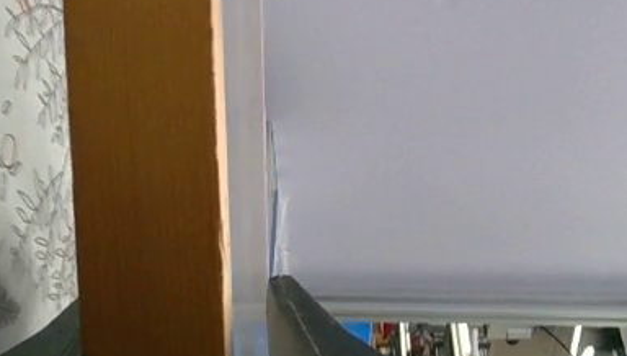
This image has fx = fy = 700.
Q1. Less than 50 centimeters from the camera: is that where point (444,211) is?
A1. no

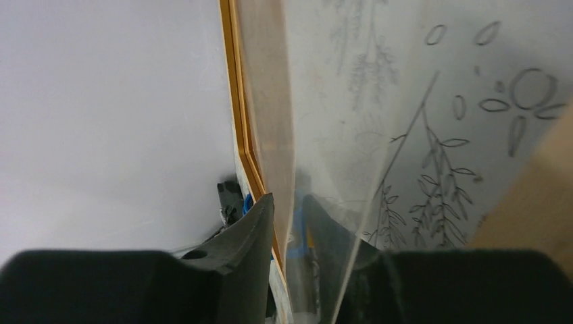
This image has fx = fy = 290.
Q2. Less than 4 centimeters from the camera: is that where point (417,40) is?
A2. no

